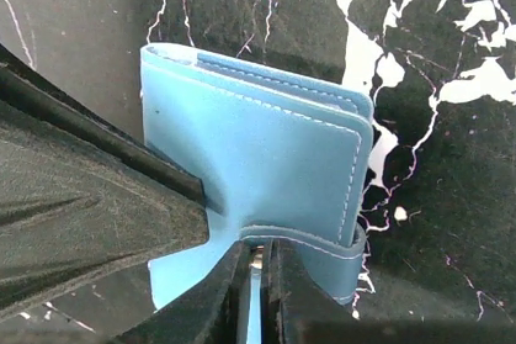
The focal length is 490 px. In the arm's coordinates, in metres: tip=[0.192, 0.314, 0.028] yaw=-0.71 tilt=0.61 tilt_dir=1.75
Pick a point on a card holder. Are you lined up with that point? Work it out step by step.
Card holder: pixel (276, 143)
Spot straight below the gripper: (262, 244)
Gap right in the image ≈ 0.004 m
Gap up in the image ≈ 0.035 m
Image right, in the arm's axes = (cos(yaw), sin(yaw)) = (cos(-0.71), sin(-0.71)) = (0.758, -0.652)
Image up, in the arm's axes = (-sin(yaw), cos(yaw)) = (0.652, 0.758)
Move = gap right × image right + gap up × image up = 0.004 × (0.758, -0.652) + 0.035 × (0.652, 0.758) = (0.026, 0.024) m
Goal = tip + move = (0.192, 0.314) + (0.026, 0.024) = (0.218, 0.338) m
Distance to move = √(0.026² + 0.024²) = 0.035 m
Lined up (within 0.02 m)? 0.035 ≥ 0.02, so no
